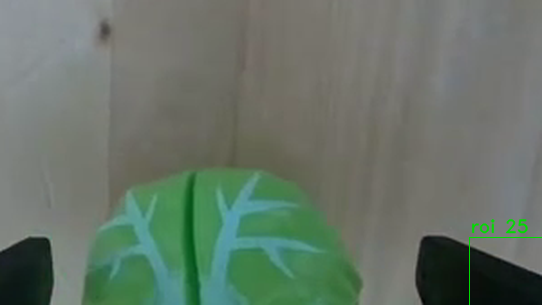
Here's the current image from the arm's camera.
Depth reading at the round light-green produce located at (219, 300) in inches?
3.7in
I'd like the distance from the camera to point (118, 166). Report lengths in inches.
4.8in
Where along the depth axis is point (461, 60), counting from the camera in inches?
5.0in
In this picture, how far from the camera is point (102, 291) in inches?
3.9in
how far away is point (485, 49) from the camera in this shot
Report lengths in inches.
5.0in
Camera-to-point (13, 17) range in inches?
4.5in
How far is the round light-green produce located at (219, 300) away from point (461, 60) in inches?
2.8in
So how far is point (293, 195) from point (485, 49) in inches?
2.0in
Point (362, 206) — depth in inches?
5.1in
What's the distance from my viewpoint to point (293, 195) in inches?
4.4in
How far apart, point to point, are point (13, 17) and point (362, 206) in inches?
3.3in
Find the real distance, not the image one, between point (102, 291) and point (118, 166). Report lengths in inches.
1.3in
